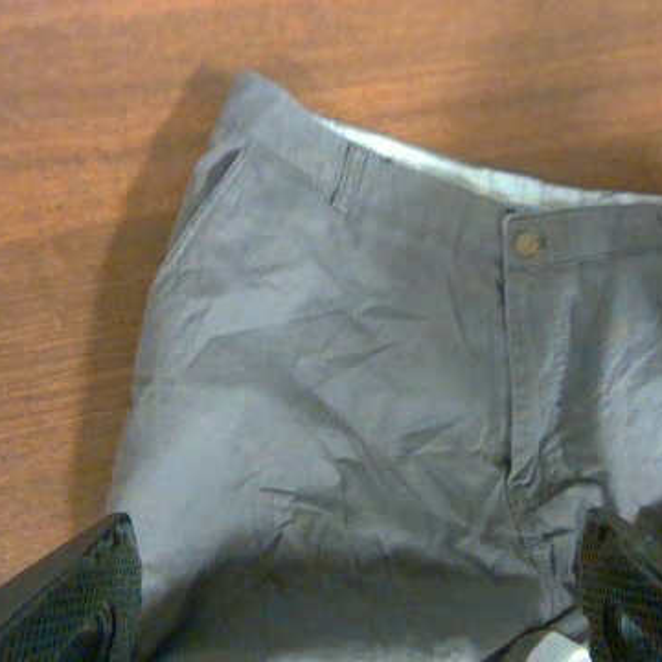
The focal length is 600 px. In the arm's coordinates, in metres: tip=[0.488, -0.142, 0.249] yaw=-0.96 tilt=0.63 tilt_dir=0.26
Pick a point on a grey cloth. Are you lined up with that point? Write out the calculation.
Grey cloth: pixel (429, 374)
Where the gripper would land if it went straight down: (255, 448)
Offset right in the picture ≈ 0.108 m
Offset up in the picture ≈ 0.044 m
Picture right, in the arm's axes = (cos(yaw), sin(yaw)) = (cos(-0.96), sin(-0.96)) = (0.574, -0.819)
Picture up, in the arm's axes = (-sin(yaw), cos(yaw)) = (0.819, 0.574)
Move = offset right × picture right + offset up × picture up = 0.108 × (0.574, -0.819) + 0.044 × (0.819, 0.574) = (0.098, -0.063) m
New position = tip + move = (0.488, -0.142) + (0.098, -0.063) = (0.586, -0.205) m
Length of the move = √(0.098² + (-0.063)²) = 0.117 m
Lined up (within 0.02 m)? 0.117 ≥ 0.02, so no
